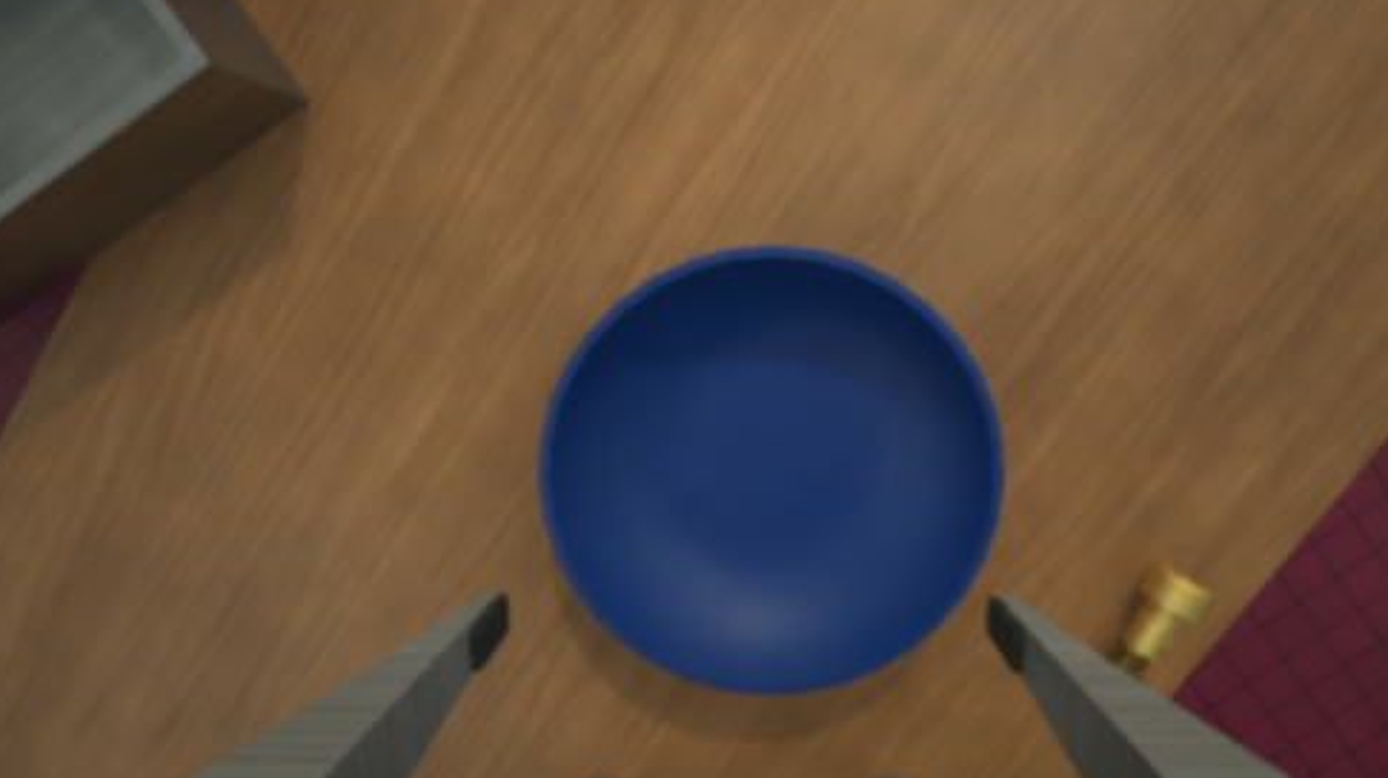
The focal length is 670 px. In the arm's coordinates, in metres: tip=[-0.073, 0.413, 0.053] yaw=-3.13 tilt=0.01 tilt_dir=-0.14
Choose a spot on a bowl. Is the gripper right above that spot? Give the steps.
Bowl: pixel (771, 470)
Going straight down, the gripper lands at: (753, 491)
Offset right in the picture: about 0.005 m
Offset up in the picture: about 0.007 m
Picture right, in the arm's axes = (cos(yaw), sin(yaw)) = (cos(-3.13), sin(-3.13)) = (-1.000, -0.012)
Picture up, in the arm's axes = (-sin(yaw), cos(yaw)) = (0.012, -1.000)
Move = offset right * picture right + offset up * picture up = 0.005 * (-1.000, -0.012) + 0.007 * (0.012, -1.000) = (-0.005, -0.007) m
New position = tip + move = (-0.073, 0.413) + (-0.005, -0.007) = (-0.078, 0.406) m
Length of the move = sqrt((-0.005)^2 + (-0.007)^2) = 0.009 m
Lined up (within 0.02 m)? 0.009 < 0.02, so yes
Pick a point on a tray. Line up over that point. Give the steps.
Tray: pixel (18, 38)
Going straight down, the gripper lands at: (753, 491)
Offset right in the picture: about -0.219 m
Offset up in the picture: about 0.138 m
Picture right, in the arm's axes = (cos(yaw), sin(yaw)) = (cos(-3.13), sin(-3.13)) = (-1.000, -0.012)
Picture up, in the arm's axes = (-sin(yaw), cos(yaw)) = (0.012, -1.000)
Move = offset right * picture right + offset up * picture up = -0.219 * (-1.000, -0.012) + 0.138 * (0.012, -1.000) = (0.221, -0.135) m
New position = tip + move = (-0.073, 0.413) + (0.221, -0.135) = (0.148, 0.278) m
Length of the move = sqrt(0.221^2 + (-0.135)^2) = 0.259 m
Lined up to begin with (within 0.02 m)? 0.259 >= 0.02, so no
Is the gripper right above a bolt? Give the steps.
Bolt: pixel (1160, 619)
Going straight down, the gripper lands at: (753, 491)
Offset right in the picture: about 0.132 m
Offset up in the picture: about -0.039 m
Picture right, in the arm's axes = (cos(yaw), sin(yaw)) = (cos(-3.13), sin(-3.13)) = (-1.000, -0.012)
Picture up, in the arm's axes = (-sin(yaw), cos(yaw)) = (0.012, -1.000)
Move = offset right * picture right + offset up * picture up = 0.132 * (-1.000, -0.012) + (-0.039) * (0.012, -1.000) = (-0.132, 0.037) m
New position = tip + move = (-0.073, 0.413) + (-0.132, 0.037) = (-0.205, 0.450) m
Length of the move = sqrt((-0.132)^2 + 0.037^2) = 0.137 m
Lined up (within 0.02 m)? 0.137 >= 0.02, so no
